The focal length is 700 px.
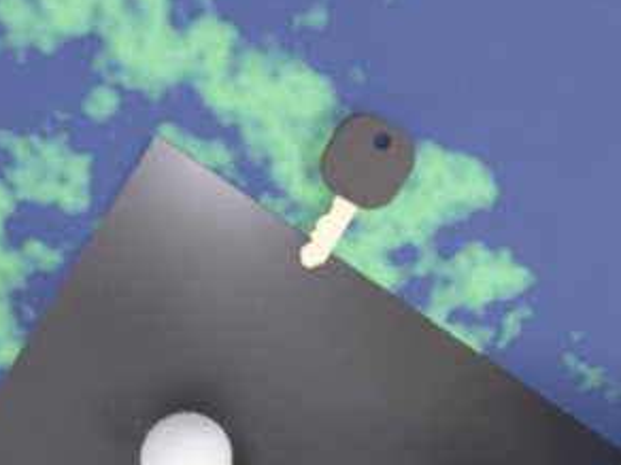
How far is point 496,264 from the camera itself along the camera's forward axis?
183mm

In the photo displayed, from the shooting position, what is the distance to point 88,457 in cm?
19.3

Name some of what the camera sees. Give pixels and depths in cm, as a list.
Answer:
- key [358, 177]: 16.8 cm

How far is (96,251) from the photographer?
0.172m

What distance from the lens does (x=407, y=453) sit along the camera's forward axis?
200 mm

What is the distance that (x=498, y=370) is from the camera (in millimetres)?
193
